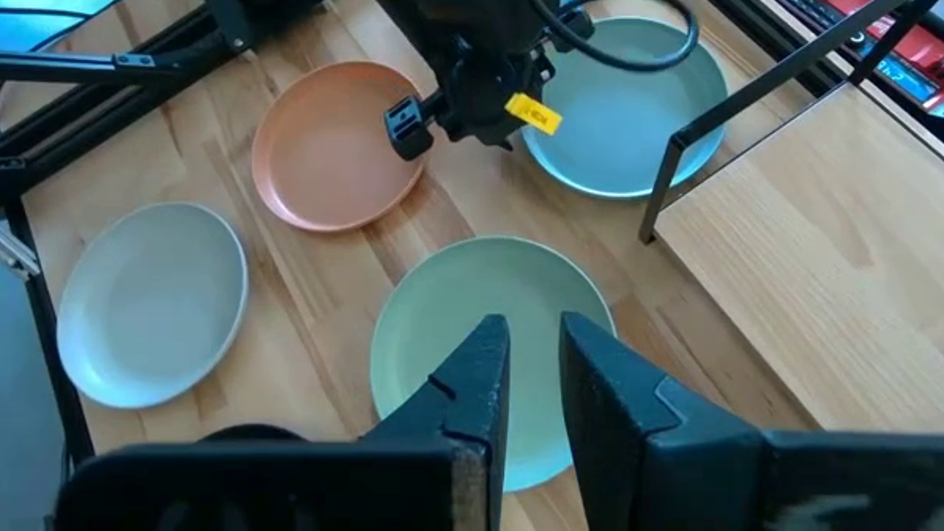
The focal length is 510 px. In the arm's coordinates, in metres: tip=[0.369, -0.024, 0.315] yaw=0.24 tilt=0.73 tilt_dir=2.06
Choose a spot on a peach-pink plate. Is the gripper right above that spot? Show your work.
Peach-pink plate: at (334, 177)
Spot straight below the gripper: (585, 406)
Gap right in the picture ≈ -0.235 m
Gap up in the picture ≈ 0.220 m
Picture right, in the arm's axes = (cos(yaw), sin(yaw)) = (cos(0.24), sin(0.24)) = (0.971, 0.238)
Picture up, in the arm's axes = (-sin(yaw), cos(yaw)) = (-0.238, 0.971)
Move = gap right * picture right + gap up * picture up = -0.235 * (0.971, 0.238) + 0.220 * (-0.238, 0.971) = (-0.281, 0.158) m
New position = tip + move = (0.369, -0.024) + (-0.281, 0.158) = (0.088, 0.134) m
Distance to move = sqrt((-0.281)^2 + 0.158^2) = 0.322 m
Lined up (within 0.02 m)? 0.322 >= 0.02, so no
